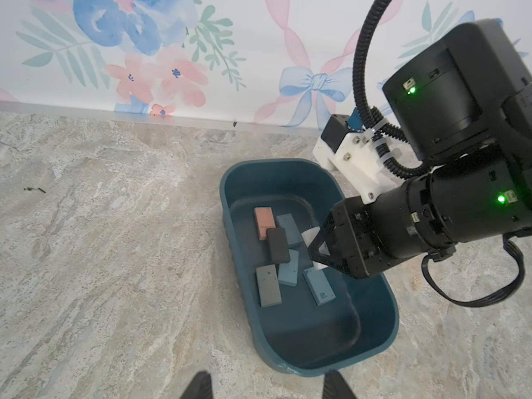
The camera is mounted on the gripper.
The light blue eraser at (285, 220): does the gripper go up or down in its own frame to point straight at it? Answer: It's down in the gripper's frame.
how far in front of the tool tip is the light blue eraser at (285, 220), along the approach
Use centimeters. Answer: Roughly 29.5 centimeters ahead of the tips.
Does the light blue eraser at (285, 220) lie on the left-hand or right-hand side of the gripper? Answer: Right, no doubt.
